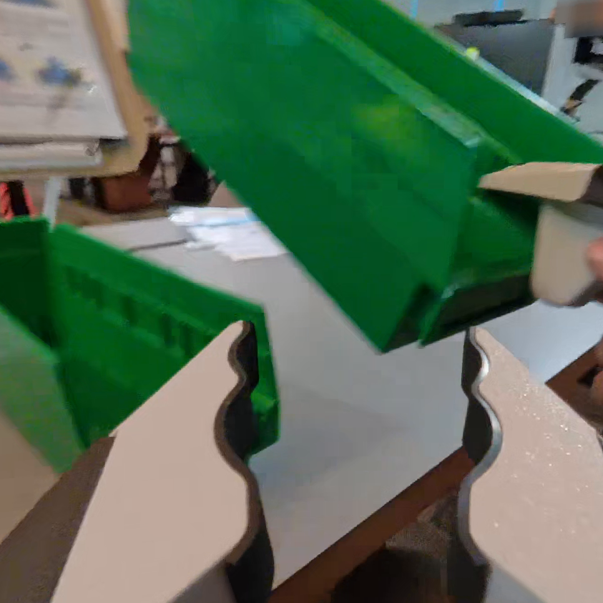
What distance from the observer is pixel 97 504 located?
0.259 ft

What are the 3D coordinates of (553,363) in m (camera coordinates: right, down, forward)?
(0.231, 0.057, 0.428)

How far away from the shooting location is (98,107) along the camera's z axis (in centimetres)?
59.7

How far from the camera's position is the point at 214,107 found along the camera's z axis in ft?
0.919

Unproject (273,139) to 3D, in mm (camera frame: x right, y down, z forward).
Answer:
(-10, -71, 245)

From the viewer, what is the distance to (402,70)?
0.298m

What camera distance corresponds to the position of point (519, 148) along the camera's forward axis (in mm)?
248

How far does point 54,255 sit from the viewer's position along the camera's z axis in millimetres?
455

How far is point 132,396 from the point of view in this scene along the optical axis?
383mm

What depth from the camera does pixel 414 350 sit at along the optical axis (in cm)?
45.5

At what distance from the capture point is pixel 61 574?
6.8cm

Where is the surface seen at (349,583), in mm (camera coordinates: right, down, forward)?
(33, 192, 316)
